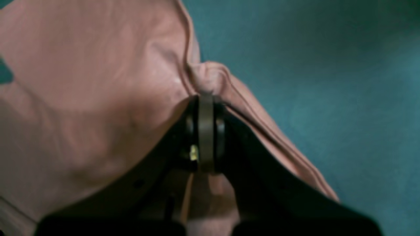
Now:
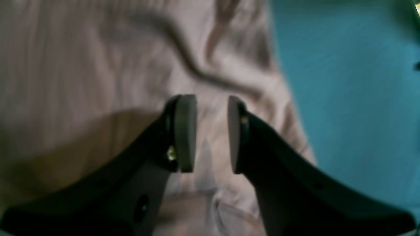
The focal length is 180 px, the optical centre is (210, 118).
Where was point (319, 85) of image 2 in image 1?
[376, 180]
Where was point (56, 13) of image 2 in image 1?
[47, 126]
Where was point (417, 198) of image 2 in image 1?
out of view
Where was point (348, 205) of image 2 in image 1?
on the gripper
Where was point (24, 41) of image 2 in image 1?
[38, 152]
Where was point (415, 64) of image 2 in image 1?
out of view
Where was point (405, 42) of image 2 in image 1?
out of view
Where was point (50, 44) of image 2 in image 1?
[53, 153]
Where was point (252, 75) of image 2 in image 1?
hidden
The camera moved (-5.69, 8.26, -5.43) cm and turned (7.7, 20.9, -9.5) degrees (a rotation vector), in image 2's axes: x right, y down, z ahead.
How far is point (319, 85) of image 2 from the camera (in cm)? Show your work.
Match in image 1: (376, 180)
Lens distortion: small
Corrected for the turn = (376, 180) rotated by (-7.7, -20.9, 9.5) degrees = (276, 210)
Shift in y = 210 - 85 = 125 px
Pixels from centre = 210 - 118 = 92 px
Depth = (focal length * move down - pixels from centre * move ahead) / shift = (180 * 8.26 - 92 * (-5.43)) / 125 = (1486.8 - (-499.56)) / 125 = 1986.36 / 125 = 15.9 cm
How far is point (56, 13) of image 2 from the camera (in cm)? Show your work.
Match in image 1: (47, 126)
Lens distortion: small
Corrected for the turn = (47, 126) rotated by (-7.7, -20.9, 9.5) degrees = (-147, 111)
Shift in x = -147 - 56 = -203 px
Pixels from centre = -147 - 210 = -357 px
Depth = (focal length * move right - pixels from centre * move ahead) / shift = (180 * (-5.69) - (-357) * (-5.43)) / (-203) = (-1024.2 - 1938.51) / (-203) = -2962.71 / (-203) = 14.6 cm
